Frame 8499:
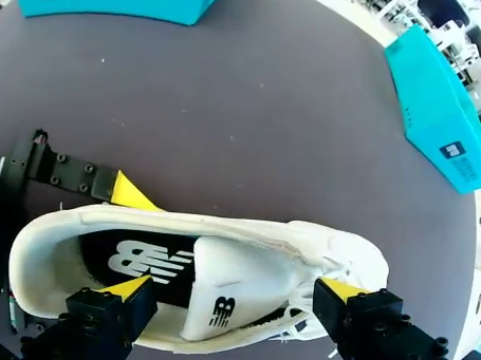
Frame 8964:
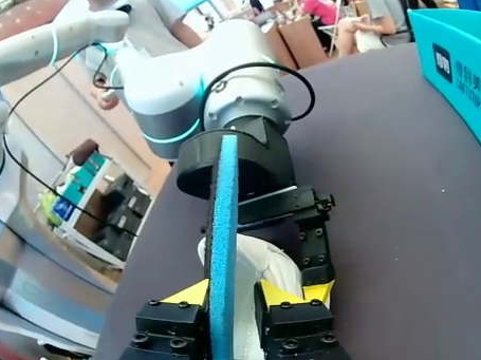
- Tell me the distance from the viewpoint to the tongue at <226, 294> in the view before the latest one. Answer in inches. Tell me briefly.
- Close to 3.6 inches.
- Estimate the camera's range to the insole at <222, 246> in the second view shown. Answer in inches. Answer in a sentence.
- The depth is 3.3 inches.
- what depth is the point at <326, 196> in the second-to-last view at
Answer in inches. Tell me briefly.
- Maybe 9.3 inches.
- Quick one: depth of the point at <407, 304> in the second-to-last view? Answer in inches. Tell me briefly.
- Roughly 9.7 inches.
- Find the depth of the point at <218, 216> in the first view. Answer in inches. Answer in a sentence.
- The depth is 7.7 inches.
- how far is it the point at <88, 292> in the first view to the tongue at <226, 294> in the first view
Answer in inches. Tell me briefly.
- Roughly 2.5 inches.
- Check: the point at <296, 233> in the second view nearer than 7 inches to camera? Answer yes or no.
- No.
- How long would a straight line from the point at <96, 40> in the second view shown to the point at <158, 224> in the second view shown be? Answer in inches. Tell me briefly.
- Close to 18.8 inches.
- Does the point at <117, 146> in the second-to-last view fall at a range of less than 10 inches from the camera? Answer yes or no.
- Yes.
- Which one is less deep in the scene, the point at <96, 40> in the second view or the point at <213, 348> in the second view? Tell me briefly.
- Going with the point at <213, 348> in the second view.
